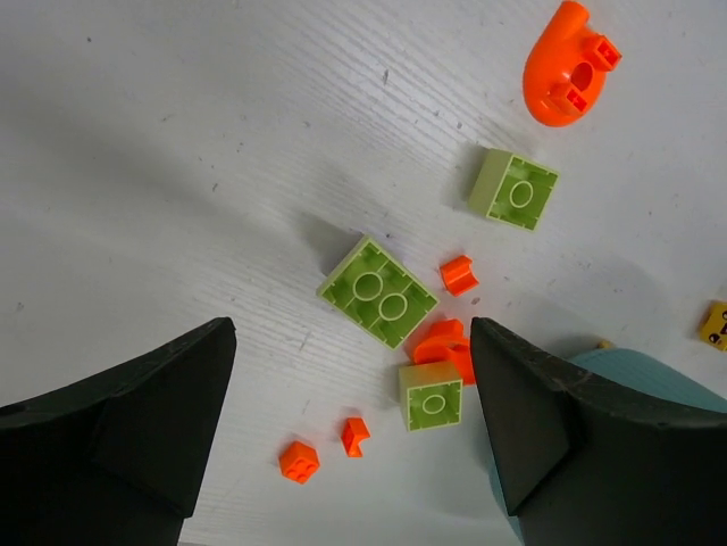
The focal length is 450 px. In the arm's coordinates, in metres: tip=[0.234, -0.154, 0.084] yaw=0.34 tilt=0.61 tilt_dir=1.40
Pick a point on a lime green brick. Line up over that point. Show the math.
Lime green brick: pixel (514, 187)
Going straight down, the gripper lands at: (324, 290)
Error right in the picture ≈ 0.097 m
Error up in the picture ≈ 0.034 m
Picture right, in the arm's axes = (cos(yaw), sin(yaw)) = (cos(0.34), sin(0.34)) = (0.943, 0.333)
Picture up, in the arm's axes = (-sin(yaw), cos(yaw)) = (-0.333, 0.943)
Move = error right × picture right + error up × picture up = 0.097 × (0.943, 0.333) + 0.034 × (-0.333, 0.943) = (0.080, 0.064) m
Goal = tip + move = (0.234, -0.154) + (0.080, 0.064) = (0.314, -0.090) m
Length of the move = √(0.080² + 0.064²) = 0.102 m
Lined up already (within 0.02 m)? 0.102 ≥ 0.02, so no
